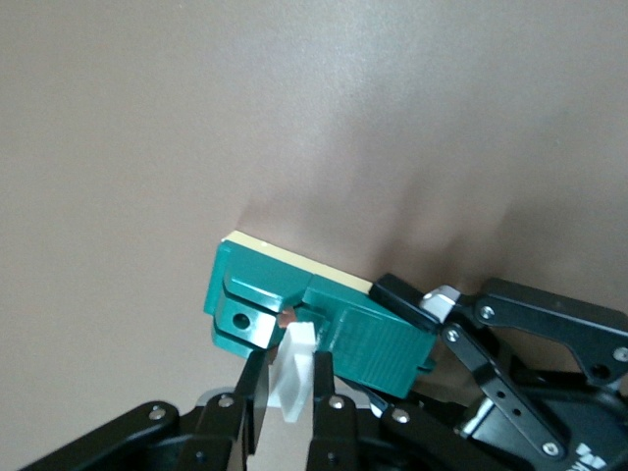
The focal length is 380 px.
How far from the camera would you say the point at column 449, row 316 is?
Depth: 6.9 inches.
Give me the range from the camera to the point at column 391, row 312.
It's roughly 7.3 inches from the lens.
The point at column 228, row 22 is how far from the camera?
The camera is 7.4 inches from the point at column 228, row 22.
So how far away from us is the point at column 486, row 15 in this picture?
Estimated at 6.5 inches.
Can you tell how far the point at column 295, row 80 is from the camera?
About 7.4 inches.
At what distance from the camera does the point at column 443, row 307 appear?
Somewhere near 6.9 inches.
From where this photo was taken, how far away is the point at column 413, row 88?
About 7.0 inches from the camera.
